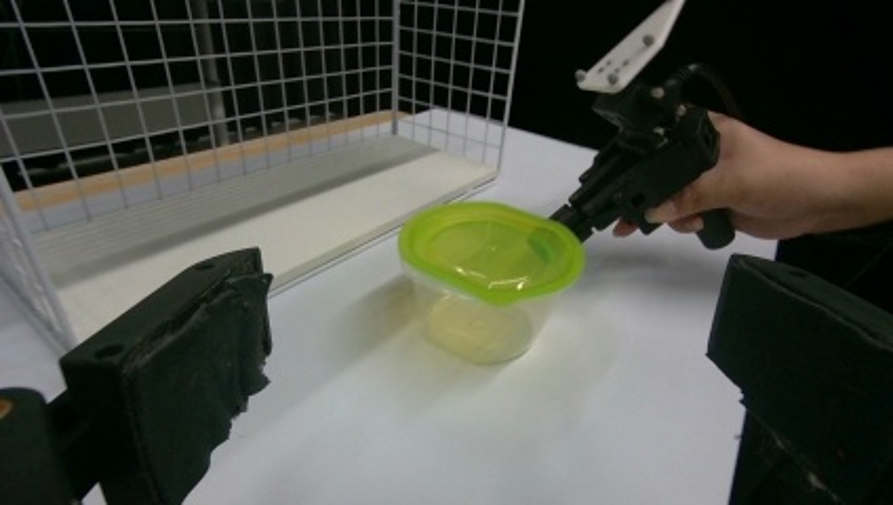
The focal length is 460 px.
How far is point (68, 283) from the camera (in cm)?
27.2
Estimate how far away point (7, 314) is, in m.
0.267
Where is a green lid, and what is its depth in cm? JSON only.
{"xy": [500, 253], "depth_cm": 27.6}
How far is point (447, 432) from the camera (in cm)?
22.4
